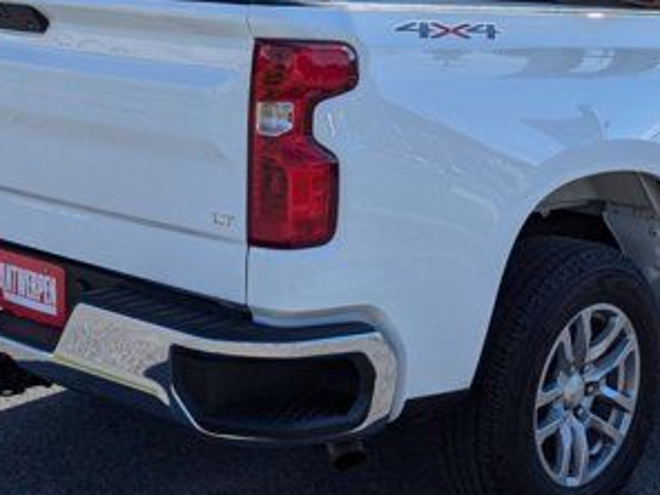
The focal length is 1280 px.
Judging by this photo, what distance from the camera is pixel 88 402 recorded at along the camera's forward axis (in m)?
4.71

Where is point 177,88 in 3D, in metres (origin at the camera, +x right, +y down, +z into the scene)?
(-0.35, -0.37, 3.00)

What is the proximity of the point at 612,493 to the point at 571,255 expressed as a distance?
0.76 metres

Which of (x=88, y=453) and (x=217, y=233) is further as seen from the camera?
(x=88, y=453)

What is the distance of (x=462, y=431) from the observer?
3.42m

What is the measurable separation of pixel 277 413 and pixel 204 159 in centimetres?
61

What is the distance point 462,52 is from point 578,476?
134 cm

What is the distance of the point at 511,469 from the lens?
343cm

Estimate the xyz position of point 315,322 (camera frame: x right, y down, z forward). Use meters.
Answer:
(-0.03, 0.17, 2.95)

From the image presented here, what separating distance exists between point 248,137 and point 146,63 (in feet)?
1.22

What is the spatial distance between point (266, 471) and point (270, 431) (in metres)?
1.23

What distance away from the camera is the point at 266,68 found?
284 cm

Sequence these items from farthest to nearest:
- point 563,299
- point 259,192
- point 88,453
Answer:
1. point 88,453
2. point 563,299
3. point 259,192

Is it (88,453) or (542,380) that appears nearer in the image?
(542,380)

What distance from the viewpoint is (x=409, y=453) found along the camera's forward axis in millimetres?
4320

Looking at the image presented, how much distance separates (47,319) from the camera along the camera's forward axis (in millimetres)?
3465

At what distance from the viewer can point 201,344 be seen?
2904 mm

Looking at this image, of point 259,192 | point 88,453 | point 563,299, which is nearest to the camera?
point 259,192

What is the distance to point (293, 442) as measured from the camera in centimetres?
297

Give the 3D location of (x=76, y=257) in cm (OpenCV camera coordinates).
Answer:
(-64, 2, 336)

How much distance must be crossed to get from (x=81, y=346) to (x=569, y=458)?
141cm

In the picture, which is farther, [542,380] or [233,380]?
[542,380]

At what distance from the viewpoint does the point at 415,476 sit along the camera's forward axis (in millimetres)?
4153
